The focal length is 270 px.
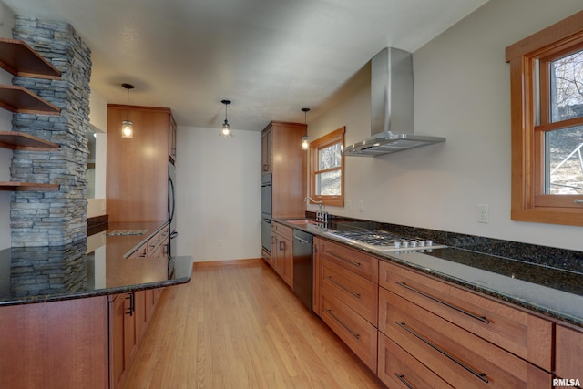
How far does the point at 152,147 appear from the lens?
3.68 m

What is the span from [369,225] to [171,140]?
3.02 metres

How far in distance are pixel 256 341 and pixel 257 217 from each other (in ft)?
9.38

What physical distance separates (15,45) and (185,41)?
3.23 feet

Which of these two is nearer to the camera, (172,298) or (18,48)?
(18,48)

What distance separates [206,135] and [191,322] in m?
3.18

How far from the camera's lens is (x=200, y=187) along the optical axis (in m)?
4.75

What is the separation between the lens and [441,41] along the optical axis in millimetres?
2027

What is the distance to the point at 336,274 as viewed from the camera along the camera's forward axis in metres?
2.23

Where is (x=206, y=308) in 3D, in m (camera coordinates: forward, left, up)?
(2.95, 0.93, -1.24)

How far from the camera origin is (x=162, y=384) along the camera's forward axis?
1774 millimetres

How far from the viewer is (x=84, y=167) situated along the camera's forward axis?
88.4 inches

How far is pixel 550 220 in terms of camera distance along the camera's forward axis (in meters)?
1.35

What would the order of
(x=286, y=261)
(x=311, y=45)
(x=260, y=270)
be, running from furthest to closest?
(x=260, y=270) → (x=286, y=261) → (x=311, y=45)

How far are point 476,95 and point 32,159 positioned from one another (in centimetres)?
303

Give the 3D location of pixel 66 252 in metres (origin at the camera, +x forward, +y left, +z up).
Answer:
(1.73, 1.44, -0.37)

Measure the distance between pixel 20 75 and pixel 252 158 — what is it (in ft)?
11.1

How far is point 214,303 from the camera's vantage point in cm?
308

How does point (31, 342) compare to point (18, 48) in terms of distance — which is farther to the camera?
point (18, 48)

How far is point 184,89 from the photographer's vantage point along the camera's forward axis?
10.00 feet

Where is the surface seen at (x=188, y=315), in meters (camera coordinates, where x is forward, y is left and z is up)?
(2.77, 1.06, -1.24)

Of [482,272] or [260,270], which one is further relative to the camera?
[260,270]

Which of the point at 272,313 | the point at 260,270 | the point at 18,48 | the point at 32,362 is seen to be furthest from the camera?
the point at 260,270
